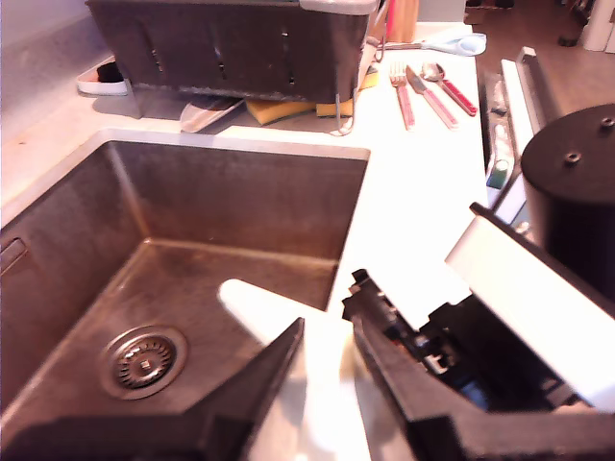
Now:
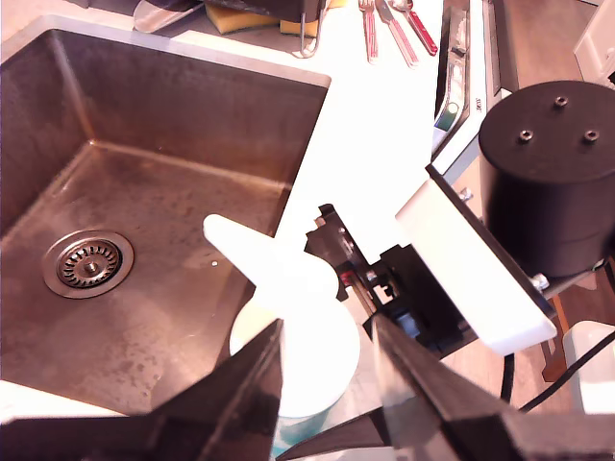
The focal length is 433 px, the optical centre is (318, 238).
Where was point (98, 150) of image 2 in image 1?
[153, 247]
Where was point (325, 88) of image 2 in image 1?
[365, 161]
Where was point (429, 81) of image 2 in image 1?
[471, 139]
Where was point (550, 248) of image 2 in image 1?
moved
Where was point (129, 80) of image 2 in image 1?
[179, 178]
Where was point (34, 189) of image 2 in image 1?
[93, 290]
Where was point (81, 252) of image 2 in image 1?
[136, 349]
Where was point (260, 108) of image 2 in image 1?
[303, 188]
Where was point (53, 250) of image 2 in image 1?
[109, 350]
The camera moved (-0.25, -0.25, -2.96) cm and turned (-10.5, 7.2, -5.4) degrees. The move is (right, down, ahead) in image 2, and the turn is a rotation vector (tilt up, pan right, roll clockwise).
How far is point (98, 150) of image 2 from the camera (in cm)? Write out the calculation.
Same point in image 1: (153, 247)
Lens distortion: small
Without the rotation = (153, 247) rotated by (10.5, -7.2, 5.4) degrees = (87, 146)
Parallax in x = 87 - 98 = -11 px
Pixels from centre = 87 - 318 = -231 px
Depth = (focal length * move right - pixels from centre * move ahead) / parallax = (433 * (-0.25) - (-231) * (-2.96)) / (-11) = (-108.25 - 683.76) / (-11) = -792.01 / (-11) = 72.0 cm
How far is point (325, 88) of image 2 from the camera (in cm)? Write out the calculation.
Same point in image 1: (365, 161)
Lens distortion: small
Without the rotation = (365, 161) rotated by (10.5, -7.2, 5.4) degrees = (323, 79)
Parallax in y = 79 - 88 = -9 px, too small to triangulate
Estimated depth ~ 57.0 cm
